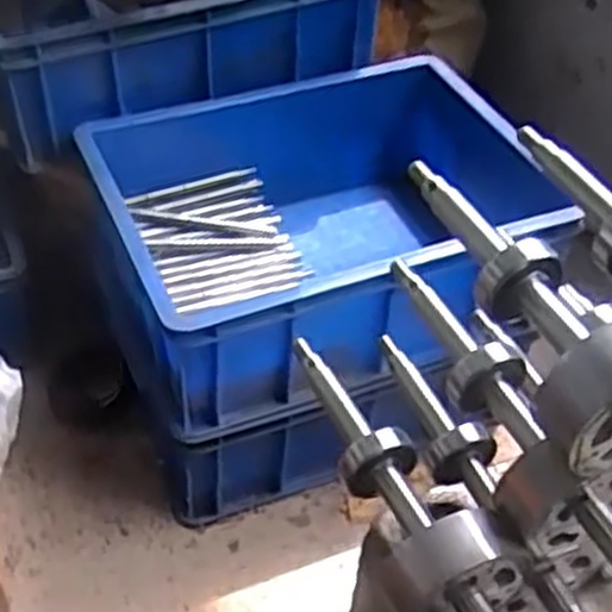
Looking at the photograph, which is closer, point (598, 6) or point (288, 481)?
point (288, 481)

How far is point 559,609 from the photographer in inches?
14.06

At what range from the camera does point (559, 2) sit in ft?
4.121

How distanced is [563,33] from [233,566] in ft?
2.703

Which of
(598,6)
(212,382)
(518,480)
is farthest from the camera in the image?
(598,6)

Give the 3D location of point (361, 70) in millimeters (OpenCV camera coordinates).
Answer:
(56, -239, 973)

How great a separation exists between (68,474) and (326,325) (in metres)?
0.360

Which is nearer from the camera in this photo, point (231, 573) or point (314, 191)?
point (231, 573)

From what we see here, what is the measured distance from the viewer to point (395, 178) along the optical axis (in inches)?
41.89

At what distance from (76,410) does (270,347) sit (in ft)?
1.010

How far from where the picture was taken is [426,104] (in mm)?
1014

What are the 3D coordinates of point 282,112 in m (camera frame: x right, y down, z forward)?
(-0.024, -0.195, 0.959)

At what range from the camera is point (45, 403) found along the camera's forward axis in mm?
986

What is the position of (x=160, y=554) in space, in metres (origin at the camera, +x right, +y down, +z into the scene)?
(-0.139, 0.236, 0.879)

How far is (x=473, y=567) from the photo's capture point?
1.023 feet

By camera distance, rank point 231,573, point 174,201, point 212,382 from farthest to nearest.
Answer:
1. point 174,201
2. point 231,573
3. point 212,382

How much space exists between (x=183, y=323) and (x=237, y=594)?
29.1 centimetres

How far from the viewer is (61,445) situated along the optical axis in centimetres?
97.4

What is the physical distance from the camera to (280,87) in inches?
37.41

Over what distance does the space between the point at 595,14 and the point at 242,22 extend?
54.3 centimetres

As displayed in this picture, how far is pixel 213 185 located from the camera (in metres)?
0.972

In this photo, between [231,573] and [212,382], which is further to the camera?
[231,573]

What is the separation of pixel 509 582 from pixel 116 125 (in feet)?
2.209
